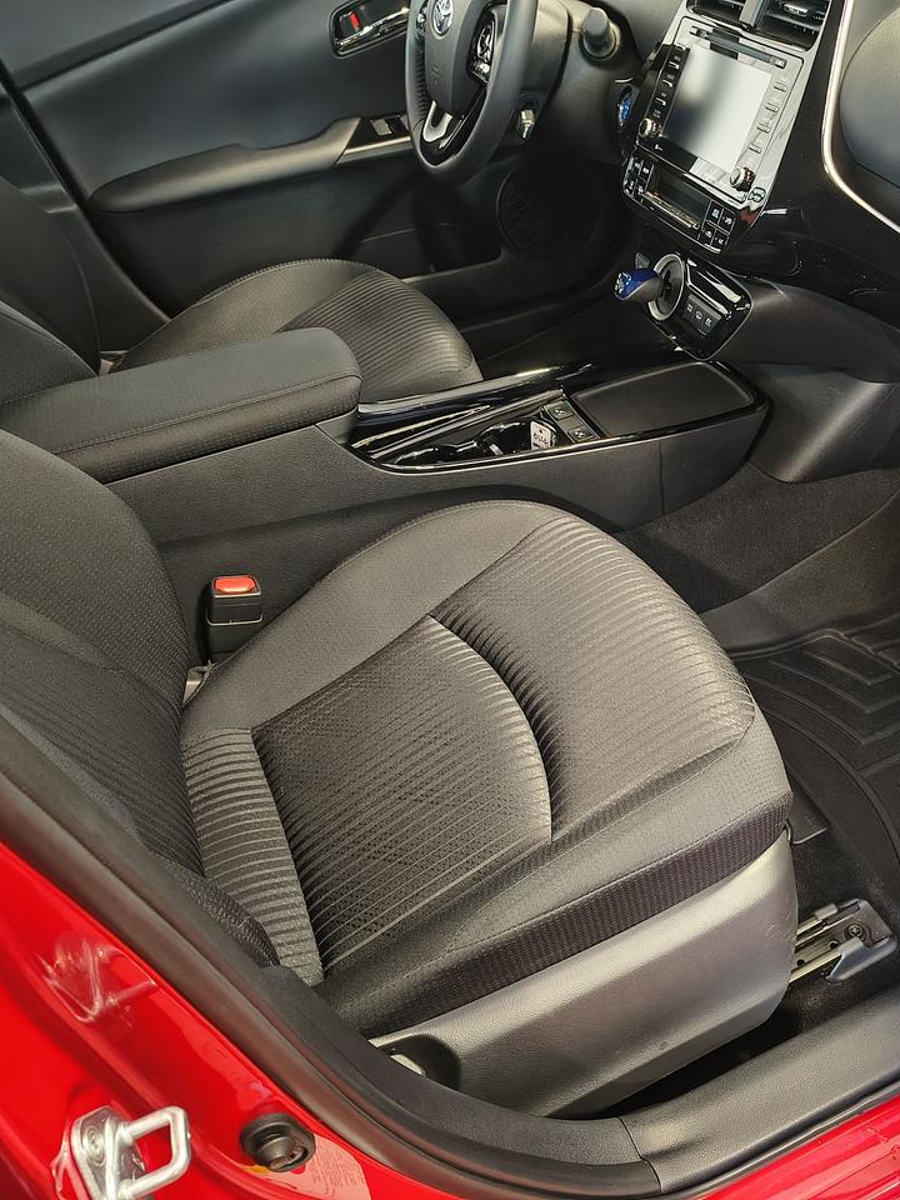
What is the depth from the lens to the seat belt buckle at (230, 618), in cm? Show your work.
Edges: (220, 576), (220, 661)
True size across the line of sight ≈ 7.9 cm
Size in pixels = 661 − 576 = 85 px
Focal length ≈ 1110 px
Depth = focal length × true size ÷ size in pixels = 1110 × 7.9 ÷ 85 = 103.2 cm
